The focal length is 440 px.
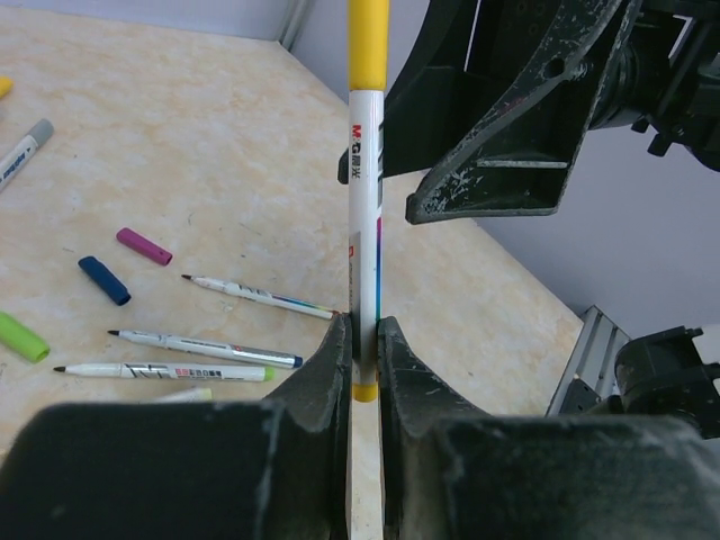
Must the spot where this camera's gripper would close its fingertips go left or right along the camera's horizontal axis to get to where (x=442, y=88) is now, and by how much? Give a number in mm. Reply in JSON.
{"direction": "right", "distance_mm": 38}

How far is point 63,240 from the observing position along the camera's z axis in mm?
318

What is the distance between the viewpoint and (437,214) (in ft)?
0.60

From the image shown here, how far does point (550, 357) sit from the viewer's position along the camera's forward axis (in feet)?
1.77

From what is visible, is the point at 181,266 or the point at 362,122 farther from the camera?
the point at 181,266

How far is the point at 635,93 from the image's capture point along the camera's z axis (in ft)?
0.79

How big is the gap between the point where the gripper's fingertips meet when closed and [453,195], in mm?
70

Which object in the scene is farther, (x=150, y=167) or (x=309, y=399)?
(x=150, y=167)

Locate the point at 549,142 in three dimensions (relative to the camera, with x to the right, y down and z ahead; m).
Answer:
(0.084, -0.058, 0.199)

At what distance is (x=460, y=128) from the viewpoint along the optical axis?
0.24m

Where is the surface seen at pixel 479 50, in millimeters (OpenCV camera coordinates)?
(59, -115, 227)

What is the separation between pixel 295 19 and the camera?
0.80 meters

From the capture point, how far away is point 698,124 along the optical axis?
0.23m

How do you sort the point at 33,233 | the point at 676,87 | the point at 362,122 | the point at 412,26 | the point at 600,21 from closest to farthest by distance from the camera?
1. the point at 362,122
2. the point at 600,21
3. the point at 676,87
4. the point at 33,233
5. the point at 412,26

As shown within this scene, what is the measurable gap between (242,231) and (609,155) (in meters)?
0.52

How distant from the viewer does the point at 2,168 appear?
32.1 centimetres

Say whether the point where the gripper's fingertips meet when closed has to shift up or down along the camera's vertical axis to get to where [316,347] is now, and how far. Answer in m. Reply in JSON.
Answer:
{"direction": "down", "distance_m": 0.045}

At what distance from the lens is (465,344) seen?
1.542 feet

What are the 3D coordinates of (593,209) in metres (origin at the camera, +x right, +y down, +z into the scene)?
(0.337, -0.090, 0.646)

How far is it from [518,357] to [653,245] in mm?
293

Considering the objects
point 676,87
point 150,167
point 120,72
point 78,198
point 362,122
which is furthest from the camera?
point 120,72

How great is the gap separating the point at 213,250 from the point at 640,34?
0.34m

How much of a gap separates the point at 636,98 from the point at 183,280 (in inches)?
13.01

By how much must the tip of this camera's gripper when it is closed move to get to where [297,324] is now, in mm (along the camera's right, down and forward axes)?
(-59, 27, 226)

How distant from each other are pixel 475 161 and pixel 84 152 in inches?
14.26

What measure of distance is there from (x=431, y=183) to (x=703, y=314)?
0.64 metres
